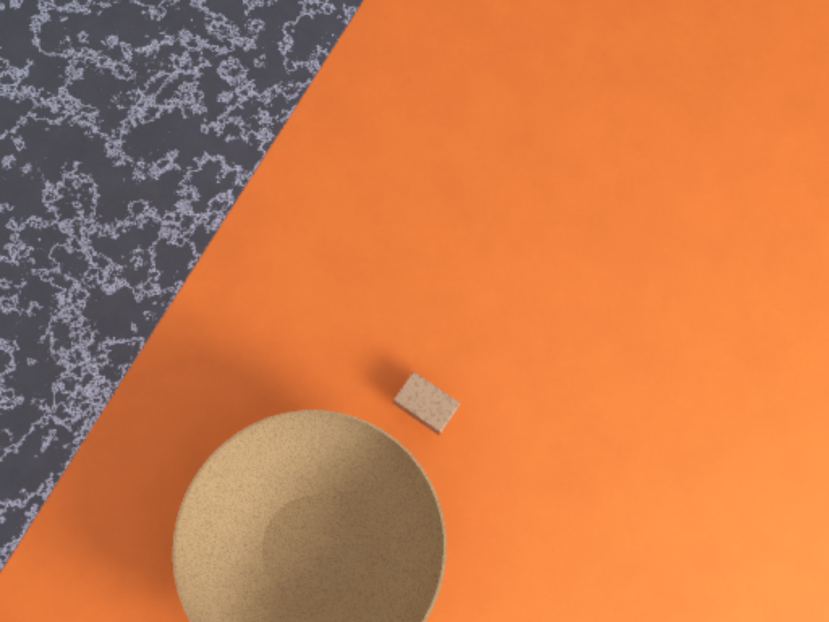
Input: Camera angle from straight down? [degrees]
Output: 16°
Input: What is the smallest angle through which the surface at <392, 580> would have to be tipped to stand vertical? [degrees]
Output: 52°
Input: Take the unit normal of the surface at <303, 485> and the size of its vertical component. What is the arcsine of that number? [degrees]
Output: 58°
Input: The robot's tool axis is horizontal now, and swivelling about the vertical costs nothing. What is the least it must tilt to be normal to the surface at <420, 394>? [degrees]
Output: 90°
